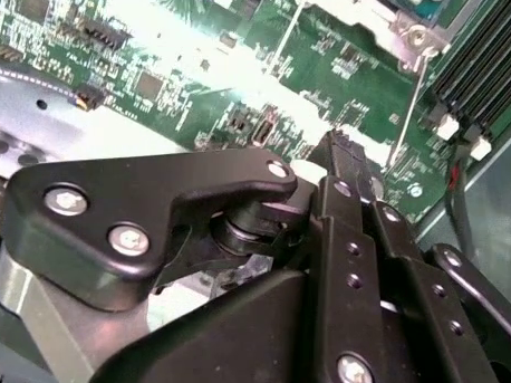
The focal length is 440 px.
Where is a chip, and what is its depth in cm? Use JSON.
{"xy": [34, 6], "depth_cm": 19.4}
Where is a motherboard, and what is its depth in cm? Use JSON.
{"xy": [229, 39], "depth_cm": 20.2}
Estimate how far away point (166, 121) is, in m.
0.223
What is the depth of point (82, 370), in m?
0.064
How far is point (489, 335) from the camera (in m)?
0.107
